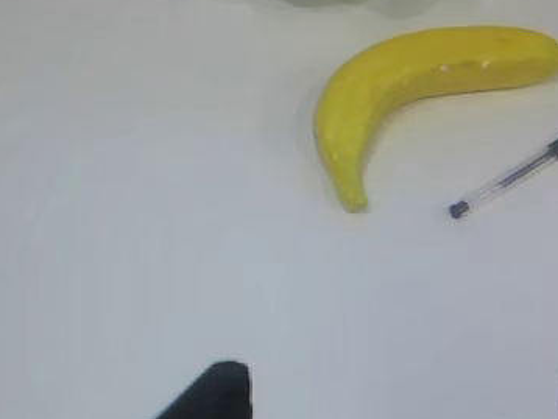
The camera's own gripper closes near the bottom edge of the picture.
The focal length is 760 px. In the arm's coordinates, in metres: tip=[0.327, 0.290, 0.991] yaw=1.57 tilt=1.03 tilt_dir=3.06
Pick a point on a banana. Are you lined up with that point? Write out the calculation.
Banana: at (483, 58)
Spot straight below the gripper: below the image
Error right in the image ≈ 0.081 m
Error up in the image ≈ 0.322 m
Image right, in the arm's axes = (cos(yaw), sin(yaw)) = (cos(1.57), sin(1.57)) = (0.001, 1.000)
Image up, in the arm's axes = (-sin(yaw), cos(yaw)) = (-1.000, 0.001)
Move = error right × image right + error up × image up = 0.081 × (0.001, 1.000) + 0.322 × (-1.000, 0.001) = (-0.322, 0.081) m
Goal = tip + move = (0.327, 0.290) + (-0.322, 0.081) = (0.005, 0.371) m
Distance to move = √((-0.322)² + 0.081²) = 0.332 m
Lined up (within 0.02 m)? 0.332 ≥ 0.02, so no
